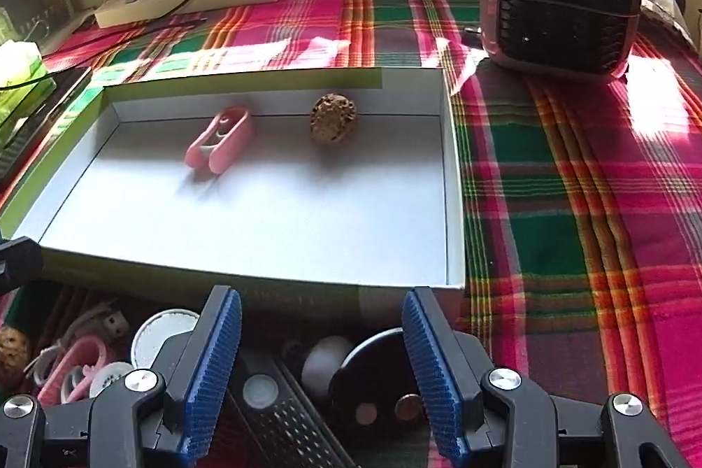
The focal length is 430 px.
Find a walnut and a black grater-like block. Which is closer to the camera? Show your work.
Walnut: pixel (334, 112), depth ≈ 23.3 cm
Black grater-like block: pixel (307, 459), depth ≈ 12.0 cm
Comparison: 12.0 < 23.3
Closer: black grater-like block
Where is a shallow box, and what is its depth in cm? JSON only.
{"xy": [311, 229], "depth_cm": 21.3}
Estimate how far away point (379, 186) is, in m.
0.226
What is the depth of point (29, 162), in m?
0.301
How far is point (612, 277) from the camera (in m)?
0.167
